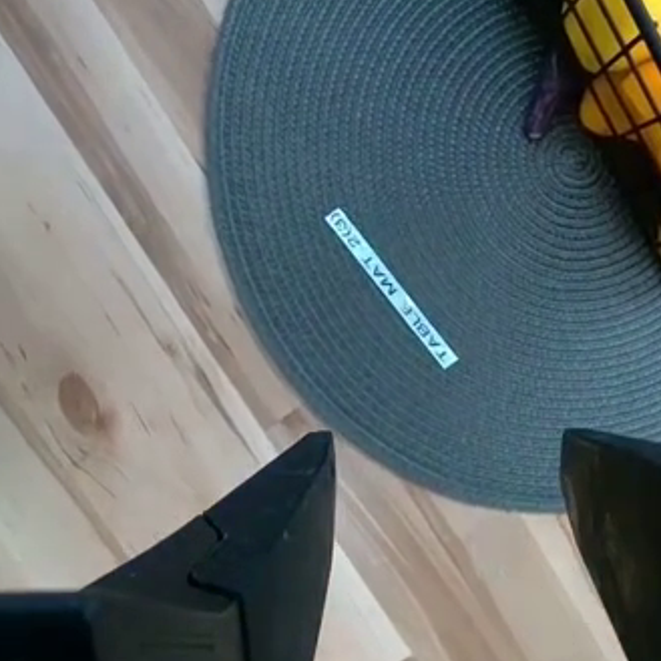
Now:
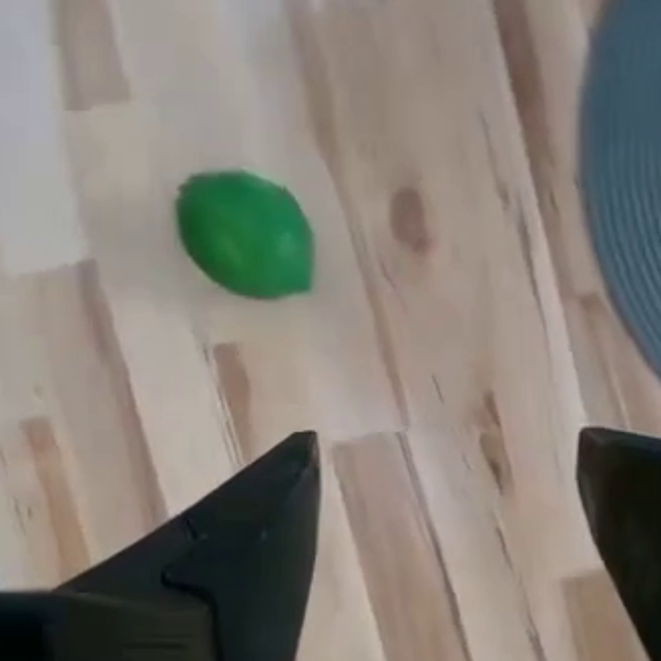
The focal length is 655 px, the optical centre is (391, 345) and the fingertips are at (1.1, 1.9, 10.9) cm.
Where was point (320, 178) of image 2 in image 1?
out of view
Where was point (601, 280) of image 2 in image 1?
[295, 394]
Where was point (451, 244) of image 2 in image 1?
[131, 411]
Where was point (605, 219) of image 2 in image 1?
[277, 337]
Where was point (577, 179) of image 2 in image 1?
[238, 310]
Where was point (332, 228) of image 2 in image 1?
[3, 438]
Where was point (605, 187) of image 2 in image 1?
[267, 308]
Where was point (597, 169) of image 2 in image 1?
[253, 294]
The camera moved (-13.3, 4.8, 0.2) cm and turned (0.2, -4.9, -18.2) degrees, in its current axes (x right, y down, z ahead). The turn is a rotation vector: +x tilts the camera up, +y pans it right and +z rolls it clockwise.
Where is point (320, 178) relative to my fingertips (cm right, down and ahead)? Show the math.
Match in image 1: out of view, so can't triangulate
Depth ≈ 32.1 cm
Right of the camera = (x - centre x) · depth / focal length = (320 - 391) · 32.1 / 655 = -3.5 cm
Down from the camera = (y - centre y) · depth / focal length = (178 - 345) · 32.1 / 655 = -8.2 cm
From the fingertips = (right, down, depth) - fingertips = (-3.5, -8.2, 32.1) - (1.1, 1.9, 10.9) = (-4.6, -10.1, 21.2) cm
Between the fingers? no
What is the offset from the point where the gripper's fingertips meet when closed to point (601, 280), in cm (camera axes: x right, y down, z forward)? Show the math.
Match in image 1: (295, 394)
Lens distortion: small
With the camera's turn undone = (295, 394) rotated by (-0.2, 4.9, 18.2) degrees = (340, 372)
Shift in x = 340 - 601 = -261 px
Pixels from centre = 340 - 391 = -51 px
Depth = (focal length · move right - pixels from centre · move ahead) / shift = (655 · (-13.3) - (-51) · 0.2) / (-261) = (-8711.5 - (-10.2)) / (-261) = -8701.3 / (-261) = 33.3 cm
Right of the camera = (x - centre x) · depth / focal length = (601 - 391) · 33.3 / 655 = 10.7 cm
Down from the camera = (y - centre y) · depth / focal length = (280 - 345) · 33.3 / 655 = -3.3 cm
From the fingertips = (right, down, depth) - fingertips = (10.7, -3.3, 33.3) - (1.1, 1.9, 10.9) = (9.6, -5.2, 22.4) cm
Between the fingers? no
